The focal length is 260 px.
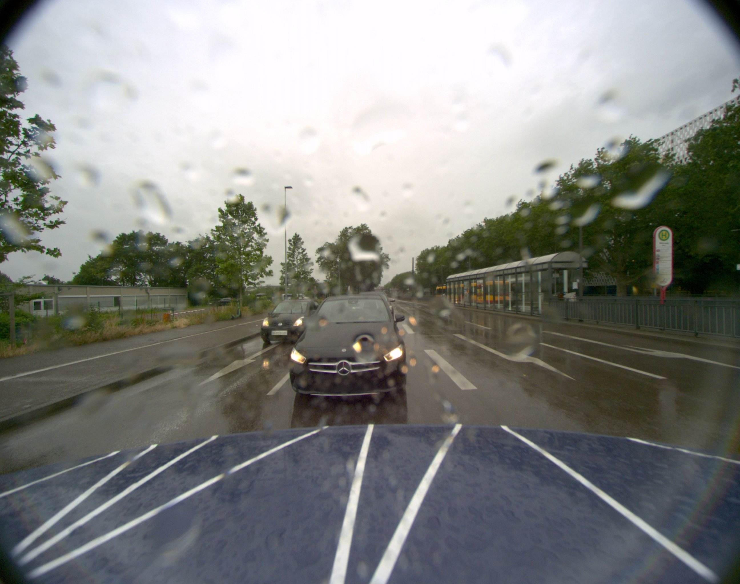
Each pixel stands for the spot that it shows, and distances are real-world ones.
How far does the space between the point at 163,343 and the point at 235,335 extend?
2.41 meters

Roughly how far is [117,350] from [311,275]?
984 inches

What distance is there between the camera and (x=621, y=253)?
106 feet

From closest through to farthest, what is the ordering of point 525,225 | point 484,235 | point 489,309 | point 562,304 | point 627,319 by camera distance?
point 627,319
point 562,304
point 489,309
point 525,225
point 484,235

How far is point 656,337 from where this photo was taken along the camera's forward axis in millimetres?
7622

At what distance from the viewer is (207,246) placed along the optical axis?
5724cm

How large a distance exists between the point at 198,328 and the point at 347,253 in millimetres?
44475

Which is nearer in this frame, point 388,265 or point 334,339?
point 334,339

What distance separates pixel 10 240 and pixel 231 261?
12.3m

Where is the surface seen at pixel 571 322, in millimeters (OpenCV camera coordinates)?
(8783, 1191, 11398)

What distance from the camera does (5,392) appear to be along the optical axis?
4461 millimetres

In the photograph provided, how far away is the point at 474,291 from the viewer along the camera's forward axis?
69.0 ft

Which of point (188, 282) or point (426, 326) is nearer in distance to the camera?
point (426, 326)

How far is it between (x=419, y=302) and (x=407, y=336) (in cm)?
3131

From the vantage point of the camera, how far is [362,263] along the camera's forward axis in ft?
190

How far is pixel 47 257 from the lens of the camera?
797cm

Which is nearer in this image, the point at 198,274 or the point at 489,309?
the point at 489,309

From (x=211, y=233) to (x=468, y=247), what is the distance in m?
54.6

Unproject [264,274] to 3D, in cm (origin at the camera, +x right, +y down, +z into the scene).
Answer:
(-842, -164, 2045)

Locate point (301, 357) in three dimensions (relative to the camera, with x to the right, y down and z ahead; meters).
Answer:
(-0.99, 0.89, 3.66)

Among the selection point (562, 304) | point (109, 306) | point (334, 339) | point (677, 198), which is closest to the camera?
point (334, 339)

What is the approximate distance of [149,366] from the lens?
6.03m

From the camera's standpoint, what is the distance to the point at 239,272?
19.1 metres
